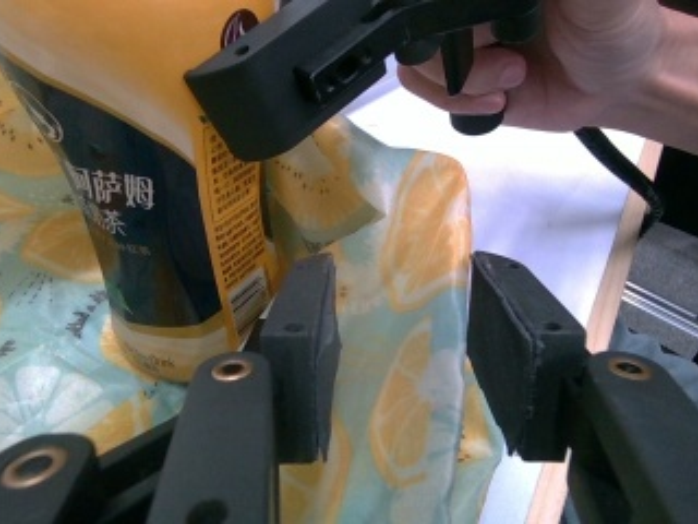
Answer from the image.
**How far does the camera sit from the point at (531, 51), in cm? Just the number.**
18.2

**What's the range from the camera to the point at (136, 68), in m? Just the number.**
0.091

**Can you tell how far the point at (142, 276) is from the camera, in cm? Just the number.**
11.5

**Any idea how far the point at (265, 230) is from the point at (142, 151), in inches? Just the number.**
2.3

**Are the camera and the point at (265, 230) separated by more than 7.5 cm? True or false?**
true

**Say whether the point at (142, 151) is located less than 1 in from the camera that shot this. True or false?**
false

